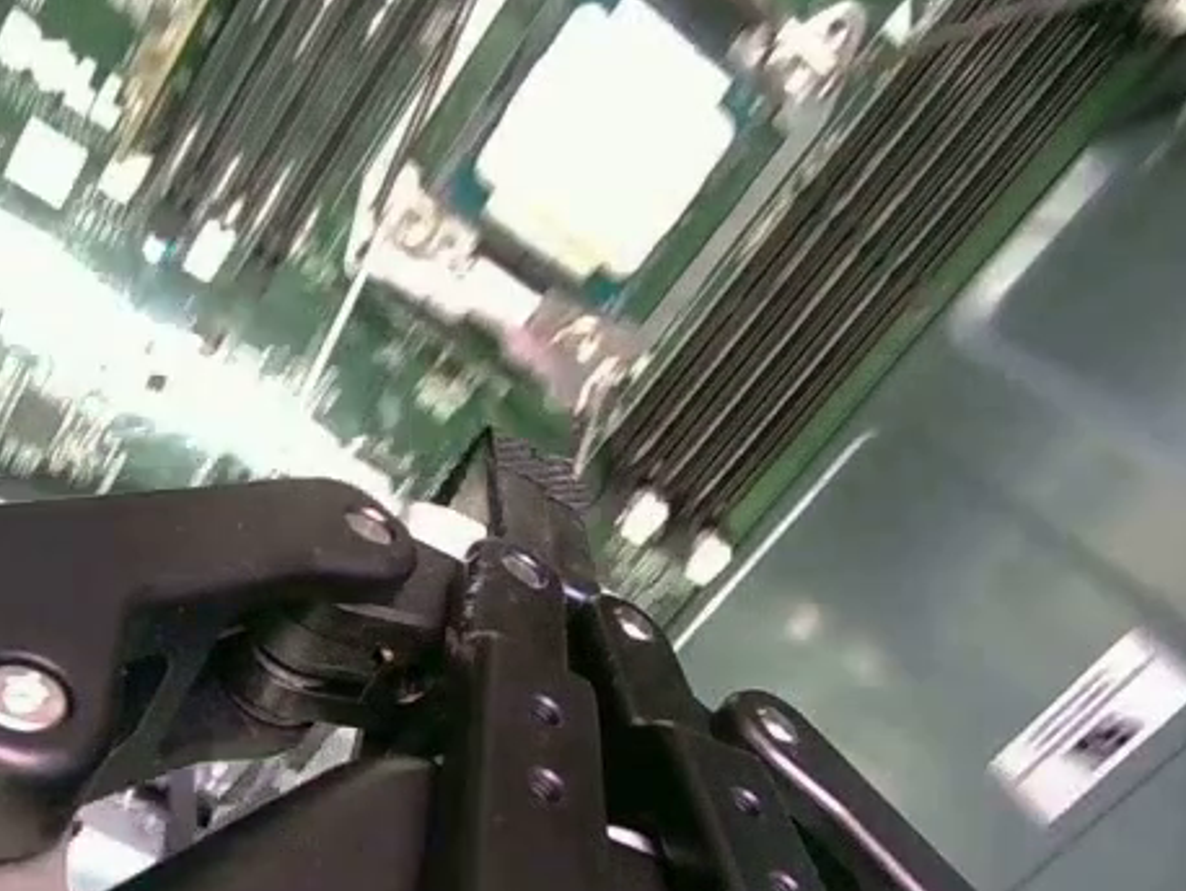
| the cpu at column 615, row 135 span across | 0.043 m |
